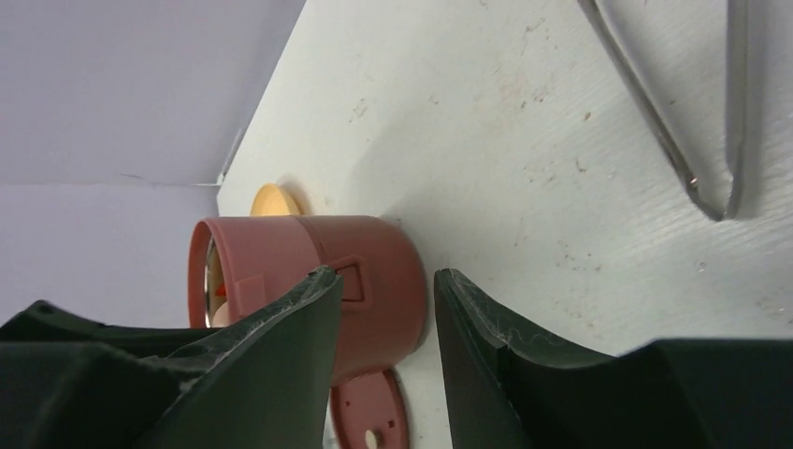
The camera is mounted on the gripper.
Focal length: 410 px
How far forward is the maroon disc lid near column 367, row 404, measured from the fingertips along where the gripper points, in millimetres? 45 millimetres
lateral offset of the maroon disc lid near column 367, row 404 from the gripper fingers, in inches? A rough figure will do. left: 1 inch
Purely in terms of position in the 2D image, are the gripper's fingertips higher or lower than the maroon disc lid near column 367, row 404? higher
